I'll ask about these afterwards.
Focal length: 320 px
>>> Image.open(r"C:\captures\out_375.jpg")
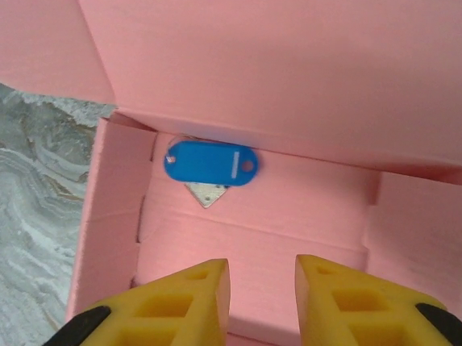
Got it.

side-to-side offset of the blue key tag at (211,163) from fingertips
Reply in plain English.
0.025 metres to the left to line up with the blue key tag at (211,163).
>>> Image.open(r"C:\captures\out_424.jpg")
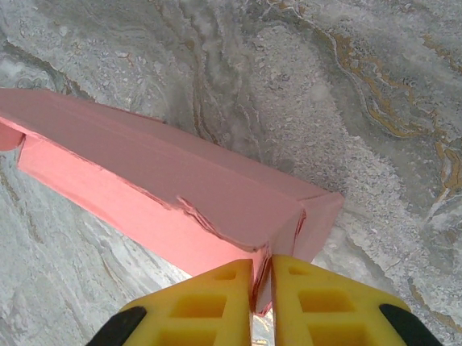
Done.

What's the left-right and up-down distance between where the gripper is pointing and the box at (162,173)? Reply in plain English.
Move 0.037 metres to the left and 0.015 metres up.
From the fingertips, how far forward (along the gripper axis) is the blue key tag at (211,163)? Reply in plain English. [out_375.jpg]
The blue key tag at (211,163): 0.073 metres.
